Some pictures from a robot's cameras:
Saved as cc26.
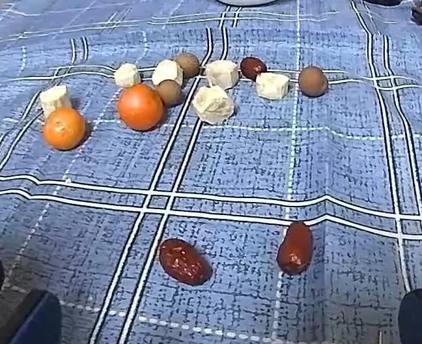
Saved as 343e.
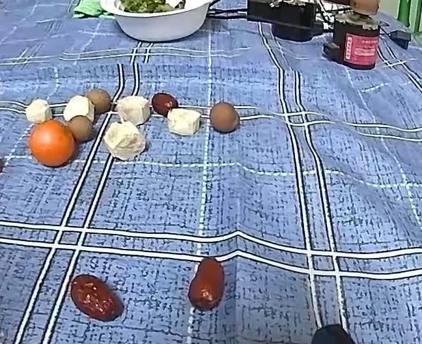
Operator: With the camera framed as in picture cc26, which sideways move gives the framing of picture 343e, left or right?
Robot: Right
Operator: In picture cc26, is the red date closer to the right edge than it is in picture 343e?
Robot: Yes
